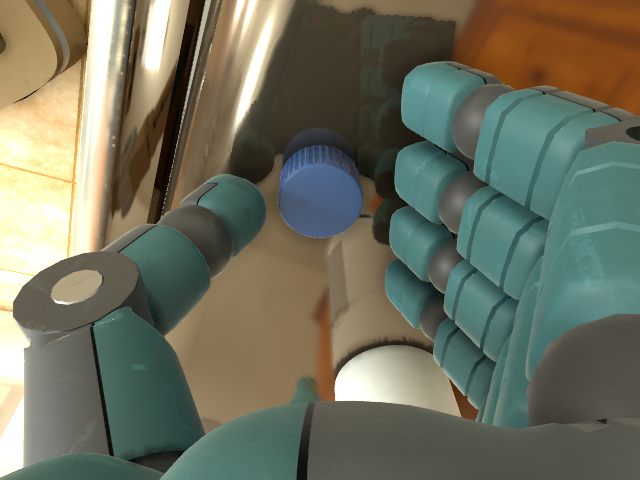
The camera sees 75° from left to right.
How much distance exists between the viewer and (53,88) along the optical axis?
1.11m

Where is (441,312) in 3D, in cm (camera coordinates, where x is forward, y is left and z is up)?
(16.9, -4.9, -2.9)

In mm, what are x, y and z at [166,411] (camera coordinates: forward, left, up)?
(87, 32, -35)

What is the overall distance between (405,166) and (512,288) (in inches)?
2.29

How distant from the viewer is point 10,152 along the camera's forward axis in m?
1.20

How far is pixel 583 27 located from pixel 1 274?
1766 mm

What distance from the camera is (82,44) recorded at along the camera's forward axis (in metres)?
1.02

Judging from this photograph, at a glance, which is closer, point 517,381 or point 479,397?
point 517,381

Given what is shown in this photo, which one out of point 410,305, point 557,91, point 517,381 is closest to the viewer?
point 517,381

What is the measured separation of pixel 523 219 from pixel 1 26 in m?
1.10

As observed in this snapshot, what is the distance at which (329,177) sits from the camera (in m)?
0.17

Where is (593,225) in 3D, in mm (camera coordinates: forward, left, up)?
(63, -41, 2)

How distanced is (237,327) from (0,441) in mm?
1408

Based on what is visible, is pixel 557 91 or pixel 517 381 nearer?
pixel 517 381

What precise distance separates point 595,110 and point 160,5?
0.18m

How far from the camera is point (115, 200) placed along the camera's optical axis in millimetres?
239

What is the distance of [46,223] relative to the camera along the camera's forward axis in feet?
4.42

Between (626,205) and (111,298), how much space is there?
0.11 metres

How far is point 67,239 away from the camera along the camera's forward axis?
1388 millimetres

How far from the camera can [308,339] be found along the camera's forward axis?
25.2cm

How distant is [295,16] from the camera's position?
0.508ft

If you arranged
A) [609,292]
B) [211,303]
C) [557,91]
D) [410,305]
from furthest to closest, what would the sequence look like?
[211,303] → [410,305] → [557,91] → [609,292]

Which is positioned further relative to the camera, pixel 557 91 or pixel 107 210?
pixel 107 210
